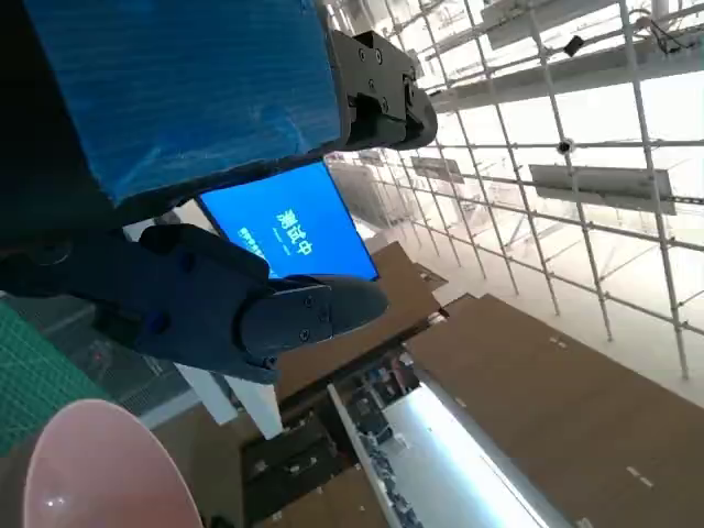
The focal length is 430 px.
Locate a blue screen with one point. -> x=292, y=226
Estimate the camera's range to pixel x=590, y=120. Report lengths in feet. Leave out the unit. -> 10.1
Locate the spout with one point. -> No spout visible
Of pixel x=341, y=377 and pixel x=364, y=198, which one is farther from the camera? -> pixel x=364, y=198
